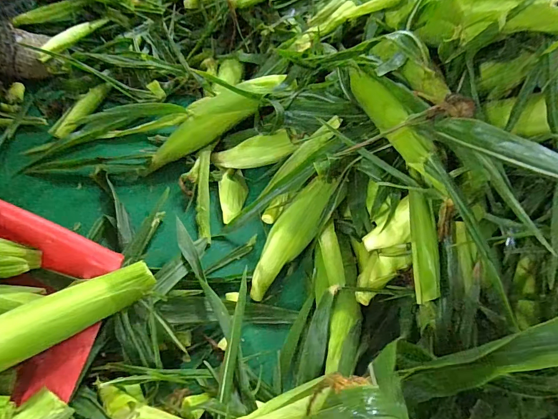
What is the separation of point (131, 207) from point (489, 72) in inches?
21.41

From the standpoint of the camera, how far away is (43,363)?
393mm

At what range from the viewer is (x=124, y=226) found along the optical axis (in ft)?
1.789

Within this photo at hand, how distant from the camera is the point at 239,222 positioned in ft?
1.916

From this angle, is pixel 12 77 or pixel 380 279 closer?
pixel 380 279

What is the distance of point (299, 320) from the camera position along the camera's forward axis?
51.7cm

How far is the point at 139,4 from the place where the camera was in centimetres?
80.5

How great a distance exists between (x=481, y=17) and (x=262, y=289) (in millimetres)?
418

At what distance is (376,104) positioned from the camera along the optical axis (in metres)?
0.491

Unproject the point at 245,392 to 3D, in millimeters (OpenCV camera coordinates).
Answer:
(-40, 215, 428)

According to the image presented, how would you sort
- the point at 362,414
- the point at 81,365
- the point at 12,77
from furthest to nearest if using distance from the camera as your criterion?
the point at 12,77, the point at 81,365, the point at 362,414

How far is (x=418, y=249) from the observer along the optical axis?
0.453 meters

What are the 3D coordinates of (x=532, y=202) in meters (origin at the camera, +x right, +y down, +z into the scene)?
(0.327, -0.008, 0.483)

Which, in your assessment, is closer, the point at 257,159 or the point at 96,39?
the point at 257,159

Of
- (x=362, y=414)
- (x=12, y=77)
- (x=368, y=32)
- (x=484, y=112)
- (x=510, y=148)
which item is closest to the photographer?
(x=362, y=414)

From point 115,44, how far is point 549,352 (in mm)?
843

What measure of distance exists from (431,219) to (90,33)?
77.4 centimetres

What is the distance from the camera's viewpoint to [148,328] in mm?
431

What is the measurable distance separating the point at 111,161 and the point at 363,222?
0.442m

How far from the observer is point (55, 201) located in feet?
1.990

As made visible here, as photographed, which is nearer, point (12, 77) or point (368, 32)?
point (368, 32)

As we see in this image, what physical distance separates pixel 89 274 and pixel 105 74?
0.421 m

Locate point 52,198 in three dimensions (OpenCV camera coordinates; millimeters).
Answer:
(-377, -18, 607)
